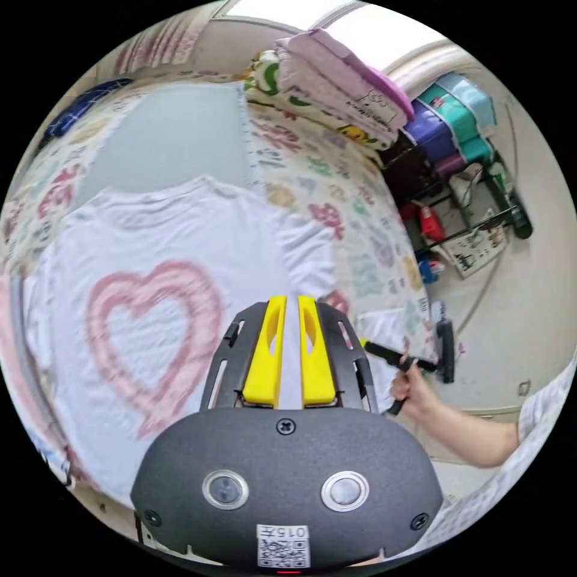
> Estimate the distance from the camera to the quilted bed cover at (360,241).
The camera is separated from the quilted bed cover at (360,241) by 59.9 cm.
> Need the closer of pixel (422,245) and the white short sleeve shirt at (149,253) to the camera.
Comparing pixel (422,245) and the white short sleeve shirt at (149,253), the smaller distance from the camera belongs to the white short sleeve shirt at (149,253).
> How far is pixel (304,266) from where the picture was taken?
Seen from the camera, pixel (304,266) lies at a depth of 44.3 cm.
> Depth estimate for pixel (294,172), please.
Looking through the camera, pixel (294,172) is about 49.5 cm away.
> How much distance separates the camera from pixel (399,303)?
Pixel (399,303) has a depth from the camera of 67.0 cm.
> how far away is pixel (402,256) from the camera in this shot
From where the picture was taken, pixel (402,256) is about 78.7 cm away.
